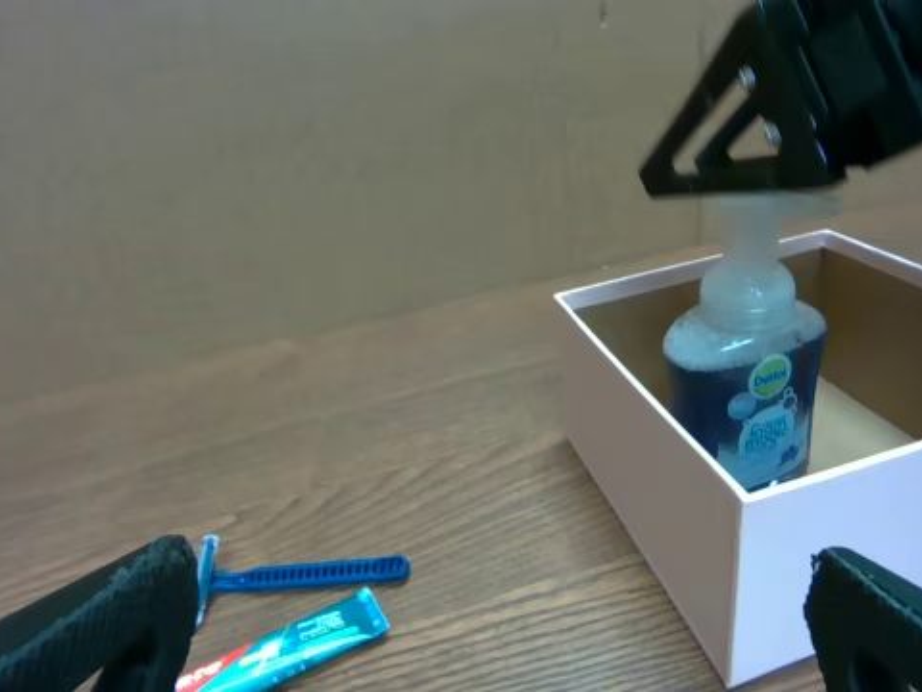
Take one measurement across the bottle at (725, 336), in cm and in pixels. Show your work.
Physical size: about 7.2 cm
Opposite edges: (669, 328), (823, 351)
Size in the image = sqrt((823 - 669)^2 + (351 - 328)^2) = 156 px
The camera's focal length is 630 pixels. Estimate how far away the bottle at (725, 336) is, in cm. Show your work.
Distance from the camera = focal length * physical size / size in the image = 630 * 7.2 / 156 = 29.1 cm
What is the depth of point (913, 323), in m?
0.34
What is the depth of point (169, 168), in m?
0.51
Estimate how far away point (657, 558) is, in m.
0.29
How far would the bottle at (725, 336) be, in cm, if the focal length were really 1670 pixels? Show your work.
Distance from the camera = focal length * physical size / size in the image = 1670 * 7.2 / 156 = 77.1 cm
